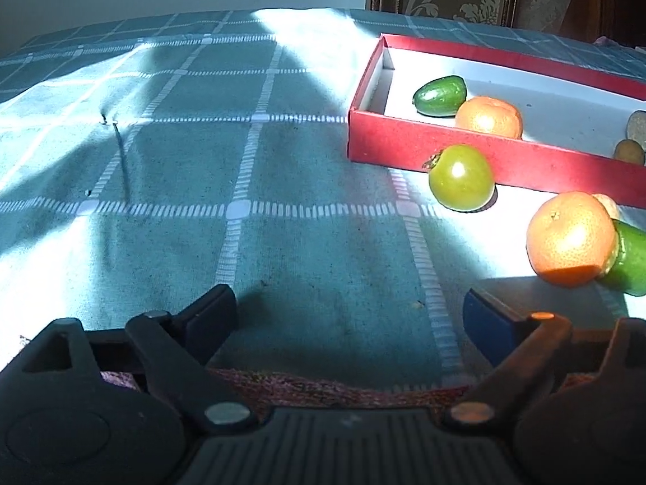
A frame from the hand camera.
If the camera were pointing due south, would the small brown round fruit near (627,151) be west or east of the yellow-green tomato near (462,182)? west
Sweeping the orange near (571,235) farther from the yellow-green tomato near (462,182): fingers go on which side of the orange near (571,235), left or right, in the camera view? left
